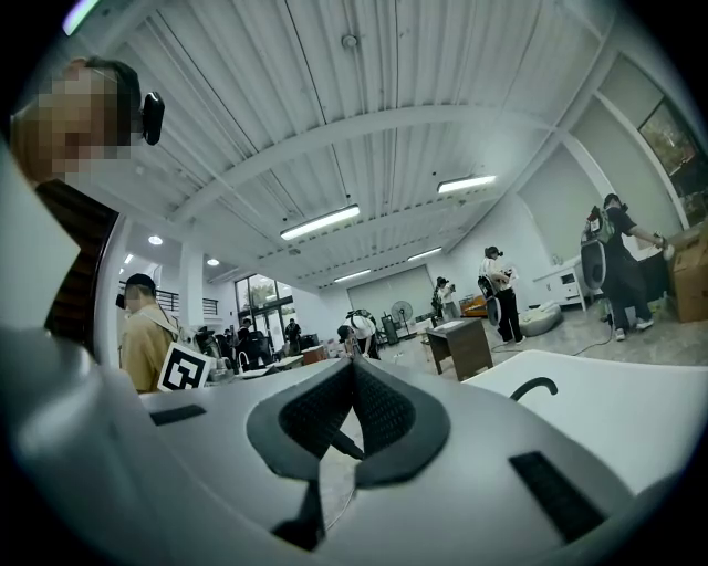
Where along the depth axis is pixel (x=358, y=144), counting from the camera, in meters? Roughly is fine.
1.54
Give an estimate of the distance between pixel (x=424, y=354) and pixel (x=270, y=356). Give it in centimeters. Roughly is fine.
312
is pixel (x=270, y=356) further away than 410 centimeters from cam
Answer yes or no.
no
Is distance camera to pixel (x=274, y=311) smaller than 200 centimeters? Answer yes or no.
no
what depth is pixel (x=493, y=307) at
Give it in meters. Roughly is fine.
2.14
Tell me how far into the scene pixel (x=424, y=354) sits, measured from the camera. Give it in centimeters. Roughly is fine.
323
